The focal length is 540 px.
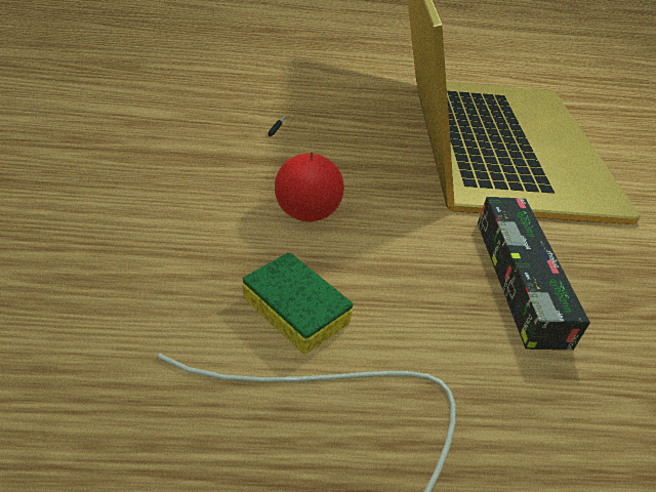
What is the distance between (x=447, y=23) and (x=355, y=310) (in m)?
0.850

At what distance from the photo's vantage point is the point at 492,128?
762mm

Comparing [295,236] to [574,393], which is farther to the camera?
[295,236]

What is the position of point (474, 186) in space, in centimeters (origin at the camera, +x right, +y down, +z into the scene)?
(17.6, -7.2, 64.6)

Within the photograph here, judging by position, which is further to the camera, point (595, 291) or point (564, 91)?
point (564, 91)

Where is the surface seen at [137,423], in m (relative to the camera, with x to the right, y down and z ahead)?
(-0.140, 0.131, 0.396)

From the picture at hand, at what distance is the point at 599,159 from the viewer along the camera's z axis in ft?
2.366

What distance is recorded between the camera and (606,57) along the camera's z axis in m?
1.046

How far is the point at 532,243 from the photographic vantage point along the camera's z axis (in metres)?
0.530

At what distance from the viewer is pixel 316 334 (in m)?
0.447

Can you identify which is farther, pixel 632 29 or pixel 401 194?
pixel 632 29

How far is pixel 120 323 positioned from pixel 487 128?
1.814 feet

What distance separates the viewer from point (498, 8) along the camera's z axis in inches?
48.36

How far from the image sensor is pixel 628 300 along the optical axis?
1.760 ft

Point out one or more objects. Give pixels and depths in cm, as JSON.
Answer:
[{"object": "laptop", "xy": [507, 141], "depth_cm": 73.5}, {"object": "box", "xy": [531, 276], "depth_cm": 49.4}, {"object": "sponge", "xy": [297, 301], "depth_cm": 46.2}]

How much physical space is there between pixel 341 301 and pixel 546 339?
0.600 feet

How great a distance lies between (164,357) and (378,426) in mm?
180

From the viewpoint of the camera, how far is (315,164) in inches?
21.71
